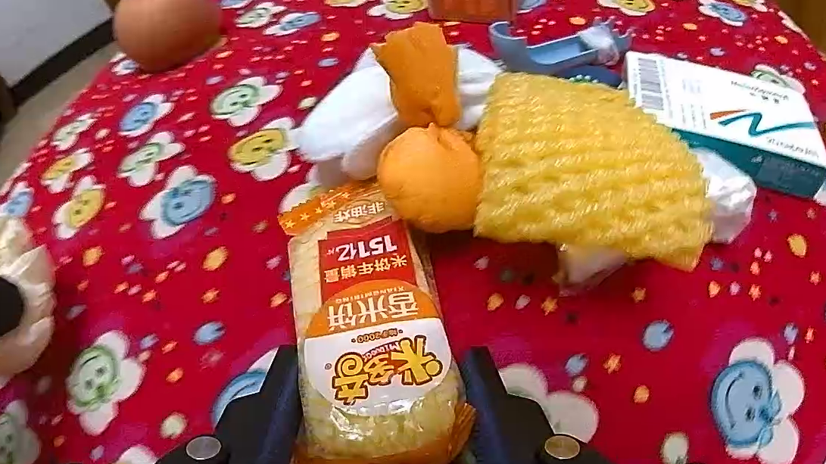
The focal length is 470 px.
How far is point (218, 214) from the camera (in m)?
0.183
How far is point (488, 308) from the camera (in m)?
0.136
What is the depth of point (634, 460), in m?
0.099
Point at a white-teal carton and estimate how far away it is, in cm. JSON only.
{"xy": [762, 124], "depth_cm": 13.1}
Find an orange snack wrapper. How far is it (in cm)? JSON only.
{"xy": [388, 412], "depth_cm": 9.9}
